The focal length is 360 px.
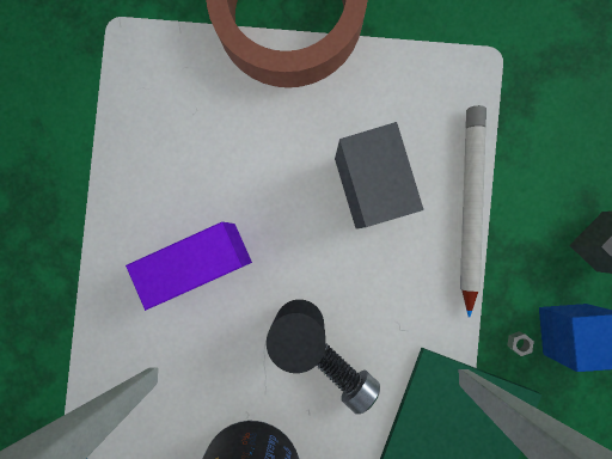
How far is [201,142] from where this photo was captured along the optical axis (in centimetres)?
24.9

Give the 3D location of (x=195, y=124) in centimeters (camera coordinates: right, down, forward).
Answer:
(-7.7, -7.3, 24.9)

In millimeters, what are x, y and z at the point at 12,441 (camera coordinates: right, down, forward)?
(-205, 148, 249)

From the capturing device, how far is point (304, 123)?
0.247 meters

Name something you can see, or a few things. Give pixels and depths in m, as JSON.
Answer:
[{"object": "bolt", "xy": [350, 381], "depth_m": 0.225}, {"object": "marker", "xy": [472, 204], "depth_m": 0.232}, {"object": "nut", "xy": [526, 343], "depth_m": 0.238}, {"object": "cylinder", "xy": [297, 337], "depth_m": 0.201}, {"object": "tile", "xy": [448, 415], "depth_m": 0.236}, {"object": "block", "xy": [188, 264], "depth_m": 0.211}]

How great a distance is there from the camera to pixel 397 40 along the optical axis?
0.809 ft

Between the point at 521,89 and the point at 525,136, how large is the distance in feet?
0.108

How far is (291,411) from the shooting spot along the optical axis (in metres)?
0.244

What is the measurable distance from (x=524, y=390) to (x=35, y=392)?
1.091ft

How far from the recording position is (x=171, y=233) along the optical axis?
0.815ft

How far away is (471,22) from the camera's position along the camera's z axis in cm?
24.6

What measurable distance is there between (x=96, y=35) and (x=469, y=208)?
28.4 centimetres

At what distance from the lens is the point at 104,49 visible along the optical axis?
25.2 cm

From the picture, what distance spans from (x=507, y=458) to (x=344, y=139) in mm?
231

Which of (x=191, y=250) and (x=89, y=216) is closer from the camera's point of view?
(x=191, y=250)

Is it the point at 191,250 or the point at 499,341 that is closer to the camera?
the point at 191,250

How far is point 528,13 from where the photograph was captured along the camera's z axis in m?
0.245

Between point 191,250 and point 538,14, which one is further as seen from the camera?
point 538,14
